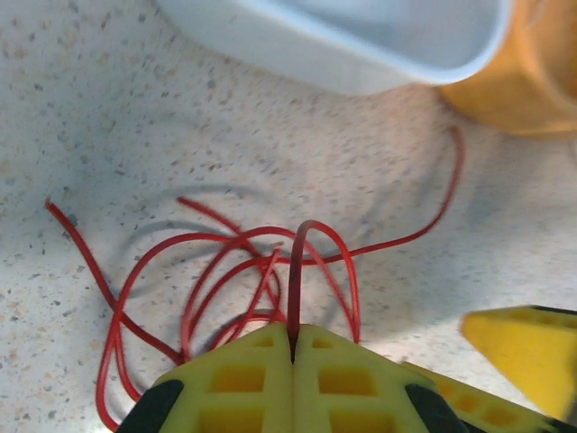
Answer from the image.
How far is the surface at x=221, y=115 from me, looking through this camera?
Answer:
16.7 centimeters
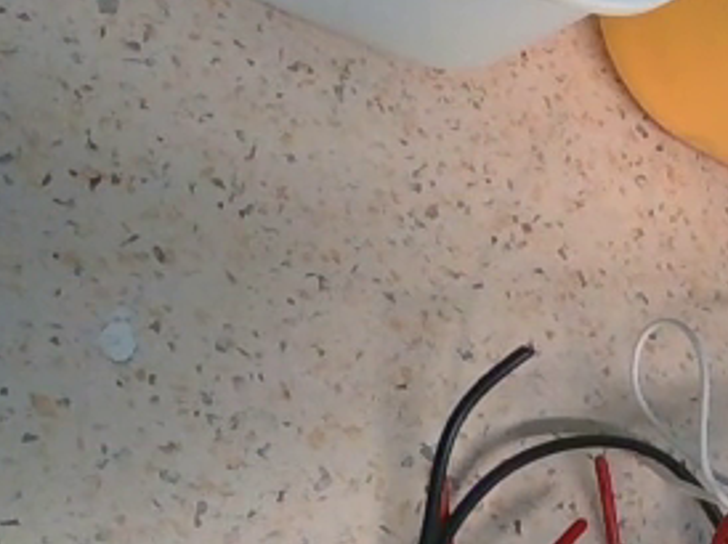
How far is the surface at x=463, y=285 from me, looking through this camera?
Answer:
24.9 centimeters
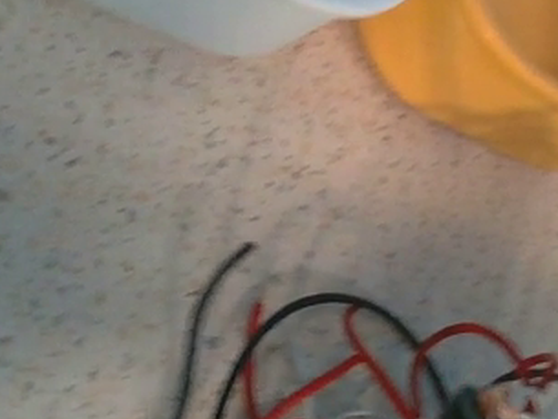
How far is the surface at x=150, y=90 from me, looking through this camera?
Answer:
22.7 centimeters
